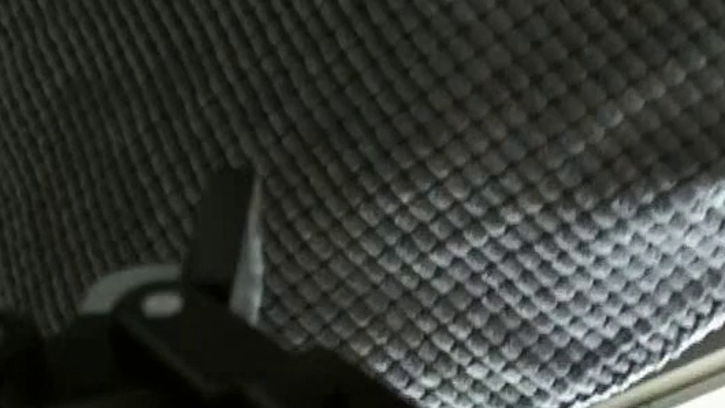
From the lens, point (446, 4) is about 43.4 centimetres away.
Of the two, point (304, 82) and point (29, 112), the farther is point (29, 112).
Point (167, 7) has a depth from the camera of 49.7 centimetres.
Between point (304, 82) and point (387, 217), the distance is 7.2 centimetres.
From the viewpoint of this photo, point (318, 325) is 45.8 centimetres away.
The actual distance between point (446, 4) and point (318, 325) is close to 15.4 centimetres.
